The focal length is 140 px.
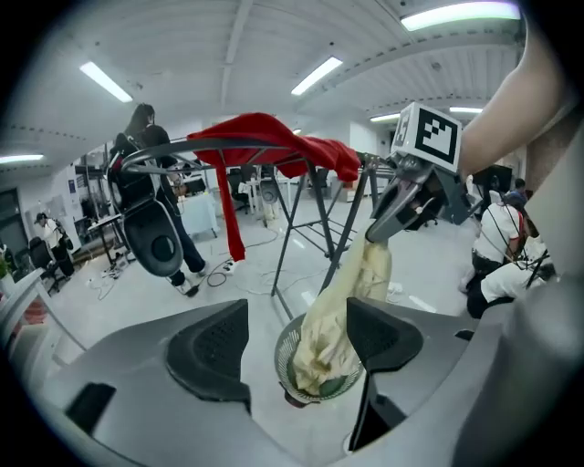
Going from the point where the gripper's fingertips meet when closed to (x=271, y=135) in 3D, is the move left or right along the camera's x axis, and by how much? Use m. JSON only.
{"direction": "left", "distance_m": 0.053}

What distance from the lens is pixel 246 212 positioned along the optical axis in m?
3.274

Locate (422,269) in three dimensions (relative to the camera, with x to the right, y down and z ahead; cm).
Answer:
(123.3, 36.4, 106.5)

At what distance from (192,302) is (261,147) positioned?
4.048ft

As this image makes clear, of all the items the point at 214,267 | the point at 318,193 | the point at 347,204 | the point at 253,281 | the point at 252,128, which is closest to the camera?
the point at 252,128

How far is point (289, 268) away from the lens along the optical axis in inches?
50.07

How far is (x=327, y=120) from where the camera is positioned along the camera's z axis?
370.0 cm

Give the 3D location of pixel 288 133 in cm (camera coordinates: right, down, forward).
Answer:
(-1.4, -18.0, 21.9)

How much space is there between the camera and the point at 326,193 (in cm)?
460.0

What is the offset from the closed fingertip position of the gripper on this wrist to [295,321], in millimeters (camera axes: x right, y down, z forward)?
(-14, 315, 405)

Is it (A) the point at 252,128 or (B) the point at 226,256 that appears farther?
(B) the point at 226,256

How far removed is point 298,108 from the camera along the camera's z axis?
9.923 ft

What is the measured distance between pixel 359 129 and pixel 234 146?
476.3 cm

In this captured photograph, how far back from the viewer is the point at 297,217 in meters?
2.687

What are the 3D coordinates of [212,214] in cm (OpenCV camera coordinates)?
(-126.2, -26.7, 187.5)

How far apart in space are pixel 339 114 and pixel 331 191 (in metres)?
2.436

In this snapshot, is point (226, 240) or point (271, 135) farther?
point (226, 240)

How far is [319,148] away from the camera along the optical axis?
0.254 m

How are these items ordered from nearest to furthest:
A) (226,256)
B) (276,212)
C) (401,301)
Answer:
(401,301) → (226,256) → (276,212)

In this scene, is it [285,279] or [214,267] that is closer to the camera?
[285,279]

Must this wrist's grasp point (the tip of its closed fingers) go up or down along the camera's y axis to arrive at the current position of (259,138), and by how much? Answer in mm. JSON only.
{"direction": "up", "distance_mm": 230}

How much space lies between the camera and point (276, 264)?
1332mm

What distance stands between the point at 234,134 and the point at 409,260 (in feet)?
5.658

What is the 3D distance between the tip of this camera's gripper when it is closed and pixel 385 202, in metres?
0.188

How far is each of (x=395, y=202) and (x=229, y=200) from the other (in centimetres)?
52.4

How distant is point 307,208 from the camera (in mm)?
3322

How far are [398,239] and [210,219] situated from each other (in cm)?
270.7
